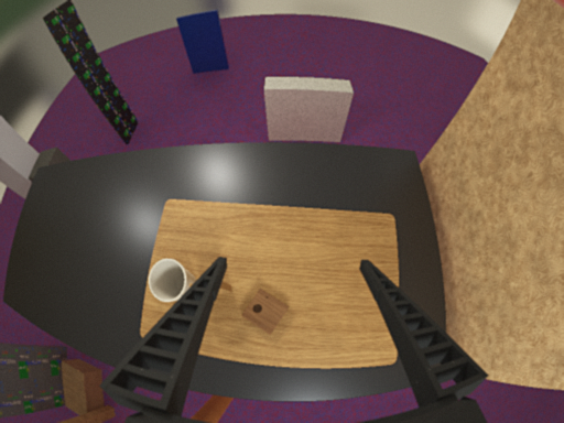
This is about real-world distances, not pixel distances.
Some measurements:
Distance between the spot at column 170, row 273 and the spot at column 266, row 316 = 9 inches
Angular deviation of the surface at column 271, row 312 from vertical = 90 deg
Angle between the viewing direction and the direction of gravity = 24 deg
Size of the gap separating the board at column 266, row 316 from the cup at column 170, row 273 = 5 inches
